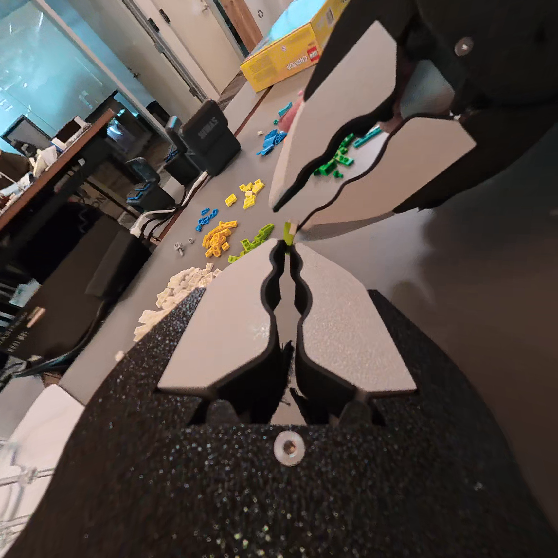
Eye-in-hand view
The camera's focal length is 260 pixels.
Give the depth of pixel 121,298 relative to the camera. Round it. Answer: 15in.
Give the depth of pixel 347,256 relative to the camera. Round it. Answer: 8in.
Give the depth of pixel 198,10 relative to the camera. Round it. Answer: 146in.
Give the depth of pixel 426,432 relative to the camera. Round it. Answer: 2in.
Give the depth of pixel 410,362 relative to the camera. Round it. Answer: 3in.
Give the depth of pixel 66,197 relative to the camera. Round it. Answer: 52in.
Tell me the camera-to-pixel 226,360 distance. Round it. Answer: 3in.
